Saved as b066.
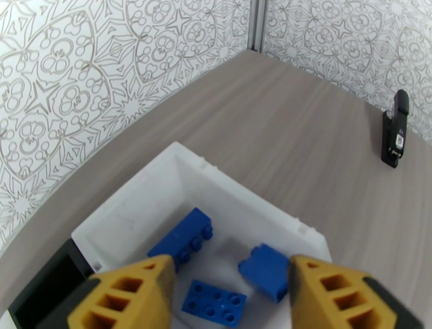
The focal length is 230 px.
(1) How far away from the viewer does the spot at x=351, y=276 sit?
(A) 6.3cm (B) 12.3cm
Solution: (A)
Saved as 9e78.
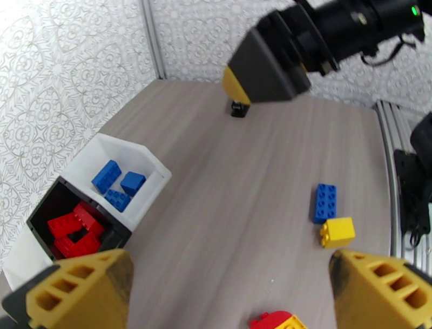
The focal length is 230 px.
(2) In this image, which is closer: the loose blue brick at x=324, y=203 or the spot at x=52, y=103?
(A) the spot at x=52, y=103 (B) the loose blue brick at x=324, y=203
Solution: (B)
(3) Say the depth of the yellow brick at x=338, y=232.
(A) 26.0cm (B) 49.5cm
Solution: (A)
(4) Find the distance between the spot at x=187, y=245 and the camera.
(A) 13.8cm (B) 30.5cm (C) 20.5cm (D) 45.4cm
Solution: (B)
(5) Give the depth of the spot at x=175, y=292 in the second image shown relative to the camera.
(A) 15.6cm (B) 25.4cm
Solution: (B)
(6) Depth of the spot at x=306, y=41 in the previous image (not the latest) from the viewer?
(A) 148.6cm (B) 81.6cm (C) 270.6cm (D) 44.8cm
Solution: (D)
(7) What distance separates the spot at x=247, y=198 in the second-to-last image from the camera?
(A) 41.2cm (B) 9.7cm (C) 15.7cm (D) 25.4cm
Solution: (C)
